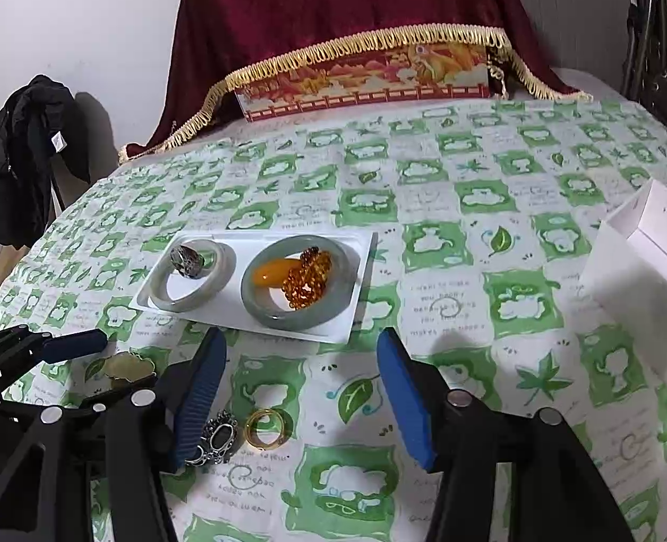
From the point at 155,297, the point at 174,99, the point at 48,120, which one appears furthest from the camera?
the point at 48,120

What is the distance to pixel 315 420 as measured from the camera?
0.476 feet

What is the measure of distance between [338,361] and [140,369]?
130 millimetres

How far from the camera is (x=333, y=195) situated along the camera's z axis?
0.258 meters

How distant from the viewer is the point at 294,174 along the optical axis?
0.303m

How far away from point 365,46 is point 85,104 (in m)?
0.965

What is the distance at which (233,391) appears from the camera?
164mm

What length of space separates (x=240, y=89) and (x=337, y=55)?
17.8cm

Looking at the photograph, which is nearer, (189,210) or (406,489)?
(406,489)

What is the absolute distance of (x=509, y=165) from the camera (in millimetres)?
247

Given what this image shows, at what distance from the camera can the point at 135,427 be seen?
0.060 metres

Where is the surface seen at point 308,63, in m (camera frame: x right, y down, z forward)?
(-0.030, -0.292, 0.396)

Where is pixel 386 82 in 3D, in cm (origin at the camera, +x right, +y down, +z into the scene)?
(8.2, -26.6, 40.7)

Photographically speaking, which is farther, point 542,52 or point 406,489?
point 542,52

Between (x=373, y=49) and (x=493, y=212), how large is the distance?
30.2cm

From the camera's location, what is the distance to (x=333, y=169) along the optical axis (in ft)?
0.949

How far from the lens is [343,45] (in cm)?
36.8
